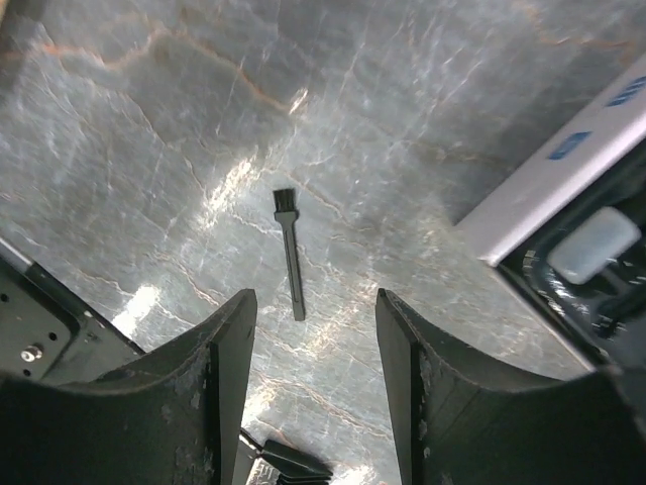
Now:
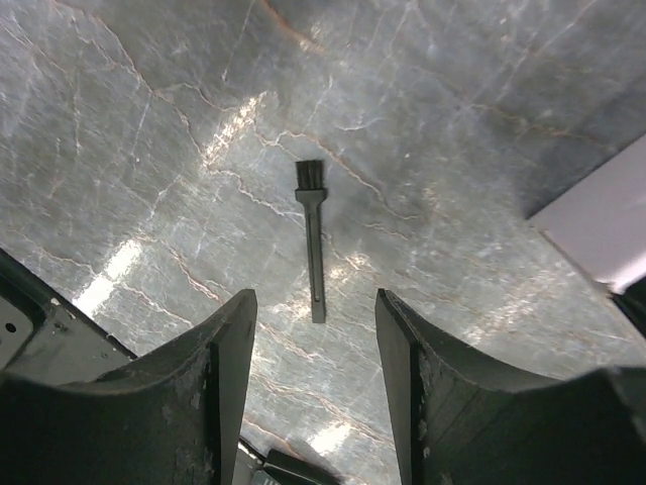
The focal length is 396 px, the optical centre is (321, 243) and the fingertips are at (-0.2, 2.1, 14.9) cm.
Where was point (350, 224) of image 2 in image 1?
[318, 237]
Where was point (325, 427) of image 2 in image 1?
[312, 416]
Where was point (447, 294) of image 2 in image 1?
[401, 290]
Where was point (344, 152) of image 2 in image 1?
[309, 181]
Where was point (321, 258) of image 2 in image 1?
[298, 265]
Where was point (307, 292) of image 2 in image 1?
[288, 295]
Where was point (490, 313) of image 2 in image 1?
[436, 305]
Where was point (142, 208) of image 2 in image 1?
[158, 233]
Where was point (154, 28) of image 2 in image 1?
[166, 99]
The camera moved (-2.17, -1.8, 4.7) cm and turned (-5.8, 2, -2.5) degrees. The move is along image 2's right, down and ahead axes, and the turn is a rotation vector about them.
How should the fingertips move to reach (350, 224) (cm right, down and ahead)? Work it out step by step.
Match in image 1: (318, 237)
Lens distortion: small
Corrected for the turn = (318, 237) rotated by (5.8, -2, 2.5) degrees = (305, 196)
Parallax in x = 305 - 350 = -45 px
Pixels from centre = 305 - 321 = -16 px
Depth = (focal length × move right - pixels from centre × move ahead) / parallax = (396 × (-2.17) - (-16) × 4.7) / (-45) = (-859.32 - (-75.2)) / (-45) = -784.12 / (-45) = 17.4 cm
Right of the camera = (x - centre x) × depth / focal length = (350 - 321) × 17.4 / 396 = 1.3 cm
Down from the camera = (y - centre y) × depth / focal length = (224 - 243) × 17.4 / 396 = -0.8 cm
Offset = (right, down, depth) - fingertips = (1.3, -0.8, 17.4) - (-0.2, 2.1, 14.9) = (1.5, -2.9, 2.5) cm
Is that point where the fingertips would close? no
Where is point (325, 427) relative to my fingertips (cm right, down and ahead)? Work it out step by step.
Match in image 1: (312, 416)
Lens distortion: small
Corrected for the turn = (312, 416) rotated by (5.8, -2, 2.5) degrees = (292, 370)
Parallax in y = 370 - 427 = -57 px
Pixels from centre = 370 - 243 = 127 px
Depth = (focal length × move down - pixels from centre × move ahead) / parallax = (396 × (-1.8) - 127 × 4.7) / (-57) = (-712.8 - 596.9) / (-57) = -1309.7 / (-57) = 23.0 cm
Right of the camera = (x - centre x) × depth / focal length = (325 - 321) × 23.0 / 396 = 0.2 cm
Down from the camera = (y - centre y) × depth / focal length = (427 - 243) × 23.0 / 396 = 10.7 cm
Offset = (right, down, depth) - fingertips = (0.2, 10.7, 23.0) - (-0.2, 2.1, 14.9) = (0.4, 8.6, 8.1) cm
Is that point where the fingertips would close? no
